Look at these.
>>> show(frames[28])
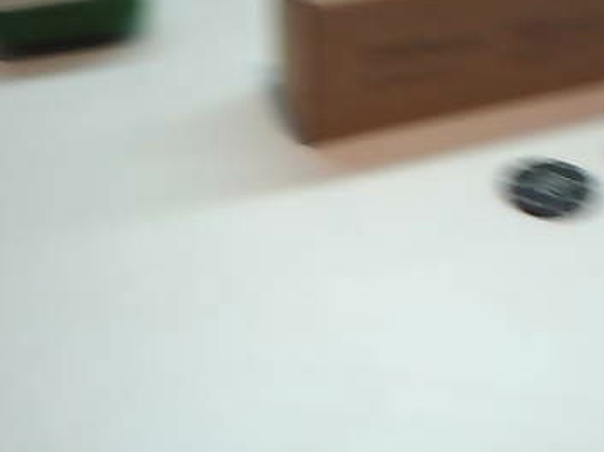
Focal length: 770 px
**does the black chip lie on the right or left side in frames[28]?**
right

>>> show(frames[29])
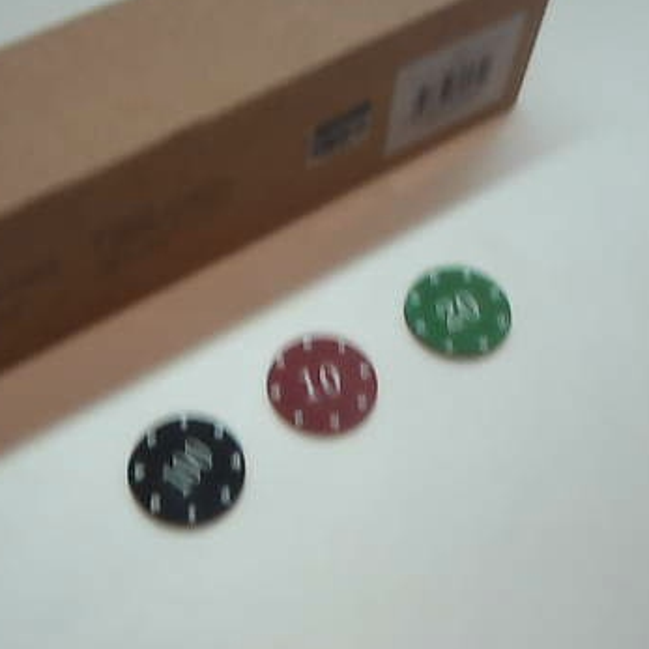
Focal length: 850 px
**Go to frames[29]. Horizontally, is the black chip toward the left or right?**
left

